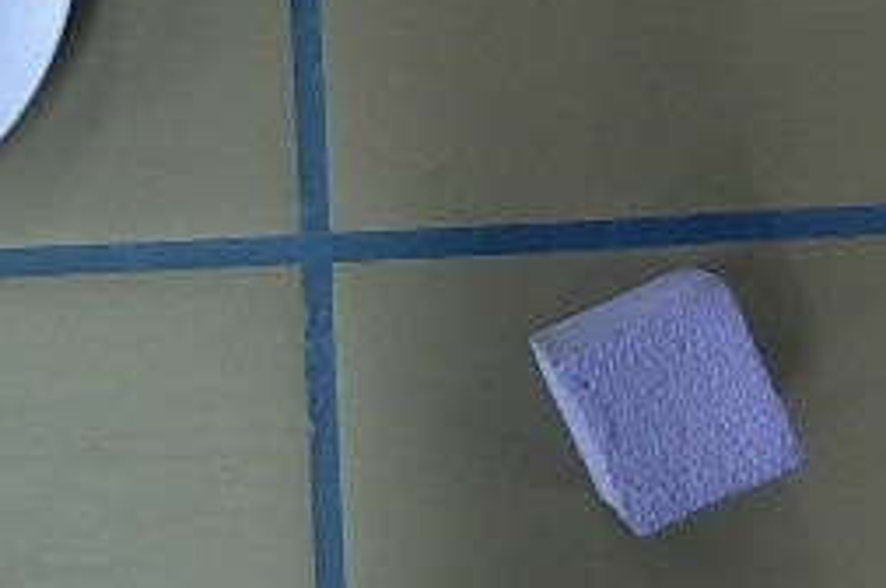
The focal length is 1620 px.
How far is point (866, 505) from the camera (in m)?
0.53
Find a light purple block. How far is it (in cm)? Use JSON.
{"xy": [663, 393], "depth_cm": 47.3}
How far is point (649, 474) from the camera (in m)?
0.47
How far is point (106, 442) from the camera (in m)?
0.55
